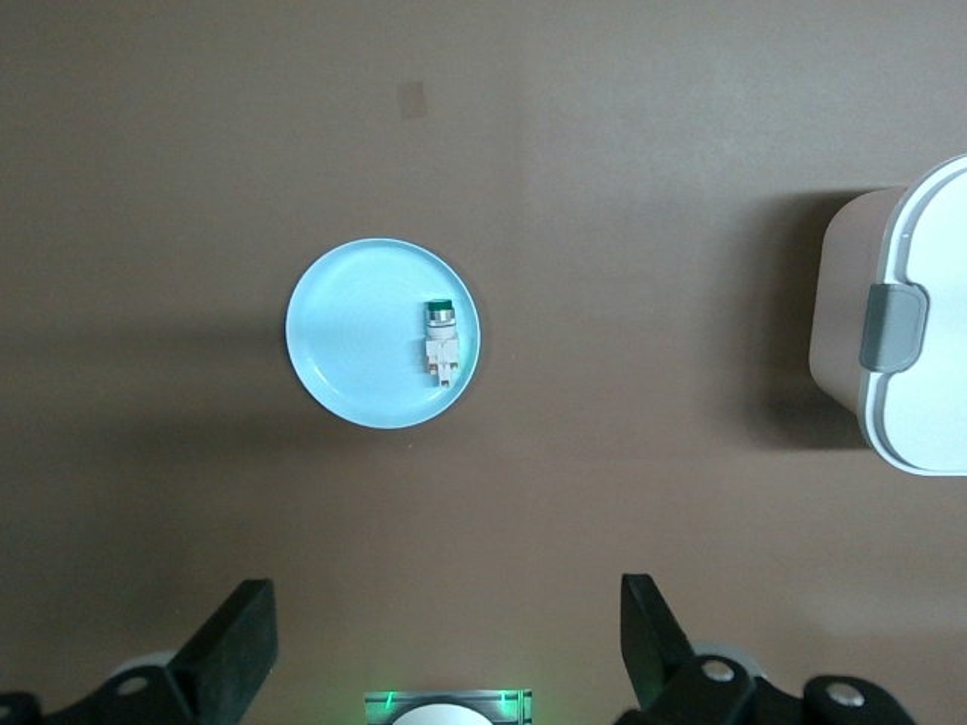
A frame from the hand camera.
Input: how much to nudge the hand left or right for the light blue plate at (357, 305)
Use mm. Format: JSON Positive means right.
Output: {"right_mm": -117}
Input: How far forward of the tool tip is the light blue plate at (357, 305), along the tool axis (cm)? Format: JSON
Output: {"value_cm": 41}
